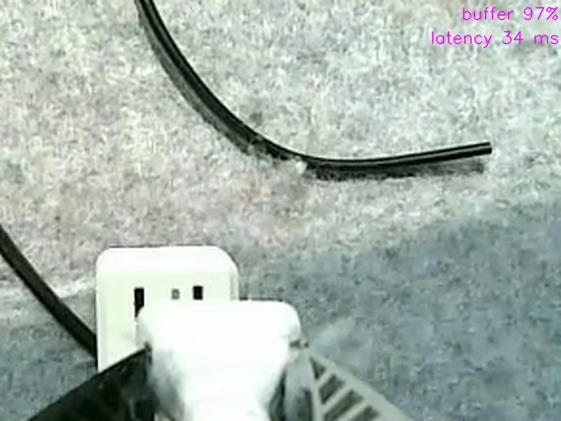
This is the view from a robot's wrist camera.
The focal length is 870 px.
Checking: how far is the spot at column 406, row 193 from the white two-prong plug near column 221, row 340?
Roughly 4.4 inches.
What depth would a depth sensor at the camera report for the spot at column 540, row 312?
It's roughly 9.4 inches from the lens.
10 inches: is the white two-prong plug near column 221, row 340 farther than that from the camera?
No
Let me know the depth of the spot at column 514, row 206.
About 9.5 inches from the camera.
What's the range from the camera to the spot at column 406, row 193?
Somewhere near 9.2 inches.
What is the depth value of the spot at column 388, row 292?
Maybe 8.9 inches.
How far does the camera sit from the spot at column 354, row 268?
Close to 8.8 inches.
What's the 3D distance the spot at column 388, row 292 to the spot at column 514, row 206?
1.8 inches
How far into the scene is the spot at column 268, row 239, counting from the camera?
8.6 inches from the camera.
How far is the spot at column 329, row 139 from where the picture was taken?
9.0 inches or so.
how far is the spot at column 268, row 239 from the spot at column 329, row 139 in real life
They're about 1.3 inches apart.
